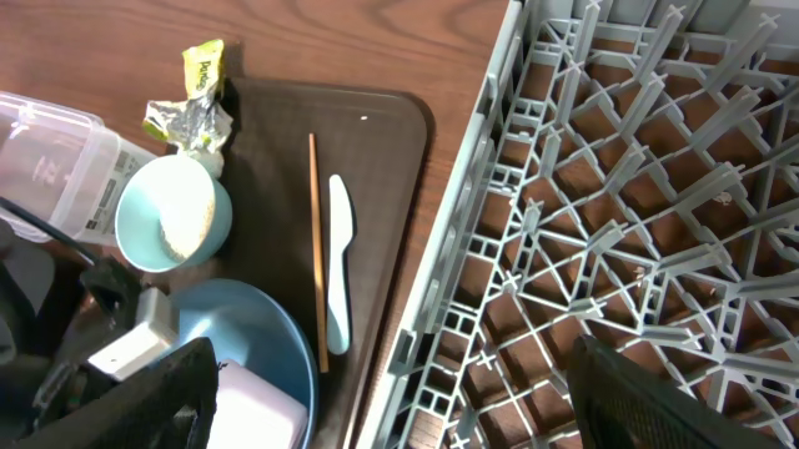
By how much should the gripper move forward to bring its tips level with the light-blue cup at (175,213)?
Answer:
0.338 metres
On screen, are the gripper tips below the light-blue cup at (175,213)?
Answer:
yes
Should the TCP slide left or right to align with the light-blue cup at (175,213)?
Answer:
left
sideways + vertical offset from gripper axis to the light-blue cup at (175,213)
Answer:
0.247 metres to the left; 0.106 metres down
